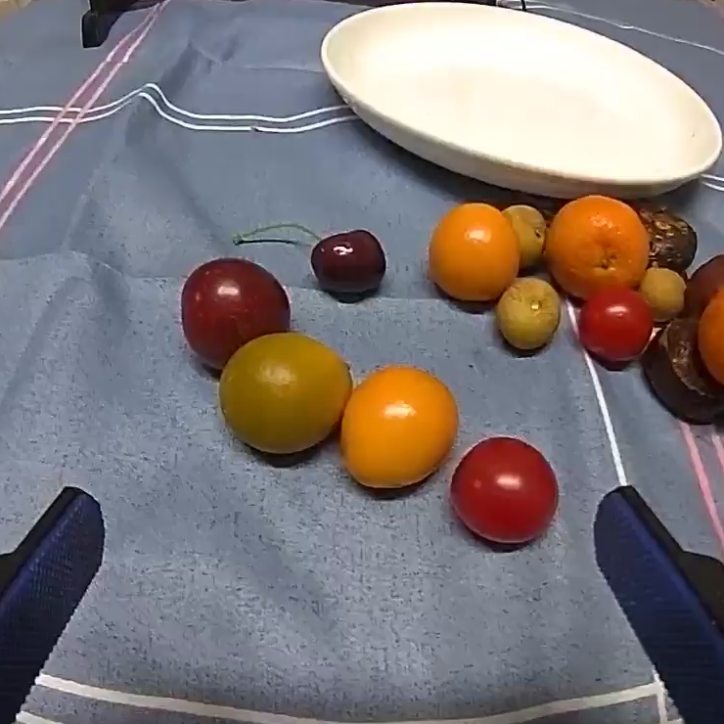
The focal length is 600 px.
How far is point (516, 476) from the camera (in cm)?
16.1
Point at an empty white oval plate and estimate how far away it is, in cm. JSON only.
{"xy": [510, 96], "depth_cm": 36.8}
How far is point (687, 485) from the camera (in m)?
0.18
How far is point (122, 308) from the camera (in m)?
0.23
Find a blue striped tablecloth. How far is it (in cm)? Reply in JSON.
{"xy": [257, 614], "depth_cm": 15.3}
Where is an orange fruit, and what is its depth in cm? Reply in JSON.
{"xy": [397, 426], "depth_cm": 17.0}
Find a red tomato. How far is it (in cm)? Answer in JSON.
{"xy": [502, 489], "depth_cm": 16.0}
